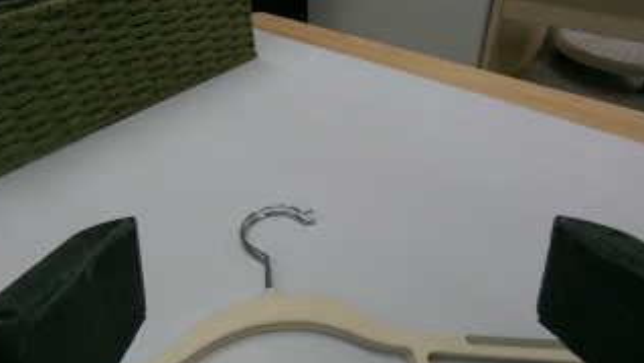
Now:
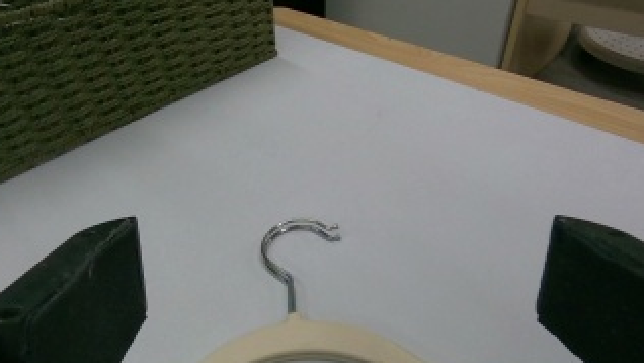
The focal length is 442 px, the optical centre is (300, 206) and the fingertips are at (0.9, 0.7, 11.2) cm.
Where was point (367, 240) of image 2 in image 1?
[343, 224]
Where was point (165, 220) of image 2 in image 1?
[148, 209]
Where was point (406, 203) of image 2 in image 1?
[378, 189]
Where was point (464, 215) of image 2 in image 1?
[435, 200]
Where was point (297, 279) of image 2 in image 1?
[274, 258]
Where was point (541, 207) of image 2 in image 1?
[513, 195]
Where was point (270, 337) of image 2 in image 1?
[248, 311]
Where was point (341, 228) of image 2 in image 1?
[316, 212]
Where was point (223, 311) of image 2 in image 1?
[204, 289]
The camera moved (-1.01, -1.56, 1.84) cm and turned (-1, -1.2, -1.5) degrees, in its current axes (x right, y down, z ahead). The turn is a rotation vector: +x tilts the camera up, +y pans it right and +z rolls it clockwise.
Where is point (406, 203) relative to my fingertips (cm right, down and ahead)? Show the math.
Same point in image 1: (378, 189)
Lens distortion: small
Without the rotation = (378, 189) rotated by (1, 1.2, 1.5) degrees = (388, 183)
Disparity in y = 183 - 203 = -20 px
Pixels from centre = 183 - 206 = -23 px
Depth = (focal length * move down - pixels from centre * move ahead) / disparity = (442 * (-1.56) - (-23) * 1.84) / (-20) = (-689.52 - (-42.32)) / (-20) = -647.2 / (-20) = 32.4 cm
Right of the camera = (x - centre x) * depth / focal length = (406 - 300) * 32.4 / 442 = 7.8 cm
Down from the camera = (y - centre y) * depth / focal length = (203 - 206) * 32.4 / 442 = -0.2 cm
From the fingertips = (right, down, depth) - fingertips = (7.8, -0.2, 32.4) - (0.9, 0.7, 11.2) = (6.9, -0.9, 21.2) cm
If I closed now, would that point be between the fingertips? no
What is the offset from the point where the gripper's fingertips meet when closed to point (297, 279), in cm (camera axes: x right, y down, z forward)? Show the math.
Same point in image 1: (274, 258)
Lens distortion: small
Without the rotation = (274, 258) rotated by (1, 1.2, 1.5) degrees = (282, 250)
Disparity in y = 250 - 279 = -29 px
Pixels from centre = 250 - 206 = 44 px
Depth = (focal length * move down - pixels from centre * move ahead) / disparity = (442 * (-1.56) - 44 * 1.84) / (-29) = (-689.52 - 80.96) / (-29) = -770.48 / (-29) = 26.6 cm
Right of the camera = (x - centre x) * depth / focal length = (297 - 300) * 26.6 / 442 = -0.2 cm
Down from the camera = (y - centre y) * depth / focal length = (279 - 206) * 26.6 / 442 = 4.4 cm
From the fingertips = (right, down, depth) - fingertips = (-0.2, 4.4, 26.6) - (0.9, 0.7, 11.2) = (-1.1, 3.7, 15.4) cm
If I closed now, would that point be between the fingertips? no
